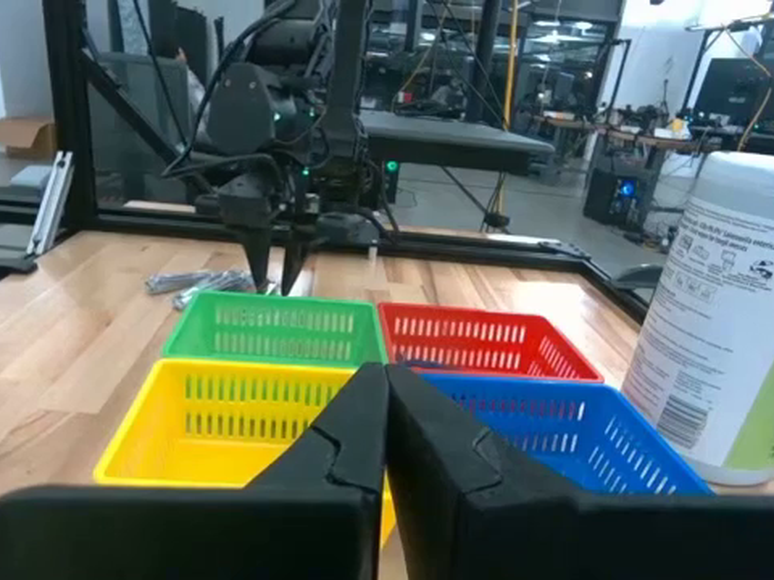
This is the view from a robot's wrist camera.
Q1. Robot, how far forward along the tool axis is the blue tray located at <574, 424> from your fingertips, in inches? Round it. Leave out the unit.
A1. 8

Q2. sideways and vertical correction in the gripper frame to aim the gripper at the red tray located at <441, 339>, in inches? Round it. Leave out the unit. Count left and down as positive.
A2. [-3, 6]

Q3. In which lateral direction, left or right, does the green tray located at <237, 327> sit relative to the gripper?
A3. left

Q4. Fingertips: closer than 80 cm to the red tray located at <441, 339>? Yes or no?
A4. yes

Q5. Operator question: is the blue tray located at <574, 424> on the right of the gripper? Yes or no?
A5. yes

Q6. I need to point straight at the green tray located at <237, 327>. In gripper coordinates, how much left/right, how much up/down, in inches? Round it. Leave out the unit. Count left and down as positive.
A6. [4, 5]

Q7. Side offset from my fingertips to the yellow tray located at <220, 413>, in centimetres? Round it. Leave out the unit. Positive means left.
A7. 9

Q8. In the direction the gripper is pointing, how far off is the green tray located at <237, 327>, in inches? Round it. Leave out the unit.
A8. 12

